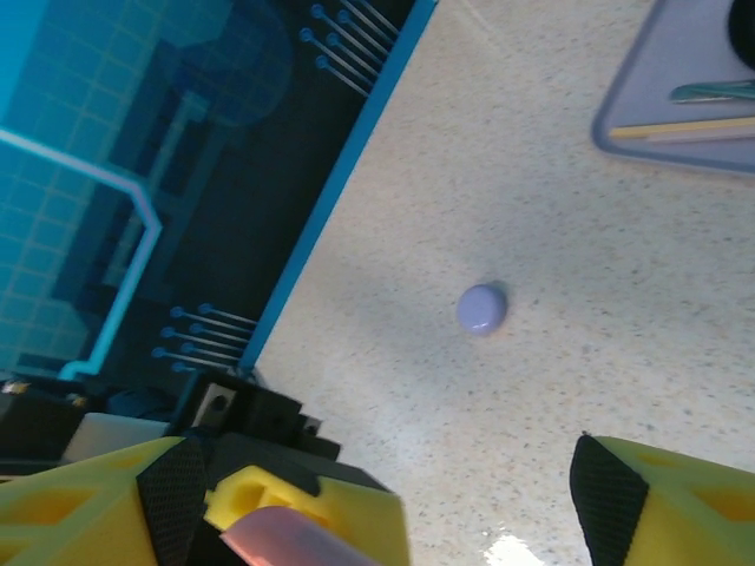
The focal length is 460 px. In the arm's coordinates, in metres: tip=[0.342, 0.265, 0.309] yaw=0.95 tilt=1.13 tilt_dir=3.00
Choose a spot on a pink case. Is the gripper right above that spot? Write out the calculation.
Pink case: pixel (284, 546)
Spot straight below the gripper: (727, 498)
Gap right in the picture ≈ -0.024 m
Gap up in the picture ≈ -0.016 m
Picture right, in the arm's axes = (cos(yaw), sin(yaw)) = (cos(0.95), sin(0.95)) = (0.582, 0.813)
Picture up, in the arm's axes = (-sin(yaw), cos(yaw)) = (-0.813, 0.582)
Move = gap right · picture right + gap up · picture up = -0.024 · (0.582, 0.813) + (-0.016) · (-0.813, 0.582) = (-0.001, -0.029) m
New position = tip + move = (0.342, 0.265) + (-0.001, -0.029) = (0.341, 0.236) m
Distance to move = √((-0.001)² + (-0.029)²) = 0.029 m
Lined up (within 0.02 m)? 0.029 ≥ 0.02, so no
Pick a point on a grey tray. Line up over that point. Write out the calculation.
Grey tray: pixel (661, 96)
Spot straight below the gripper: (727, 498)
Gap right in the picture ≈ 0.045 m, after correcting for the viewing angle (in raw pixels, the point is left of the landing spot)
Gap up in the picture ≈ 0.305 m
Picture right, in the arm's axes = (cos(yaw), sin(yaw)) = (cos(0.95), sin(0.95)) = (0.582, 0.813)
Picture up, in the arm's axes = (-sin(yaw), cos(yaw)) = (-0.813, 0.582)
Move = gap right · picture right + gap up · picture up = 0.045 · (0.582, 0.813) + 0.305 · (-0.813, 0.582) = (-0.222, 0.214) m
New position = tip + move = (0.342, 0.265) + (-0.222, 0.214) = (0.120, 0.479) m
Distance to move = √((-0.222)² + 0.214²) = 0.308 m
Already lined up (within 0.02 m)? 0.308 ≥ 0.02, so no
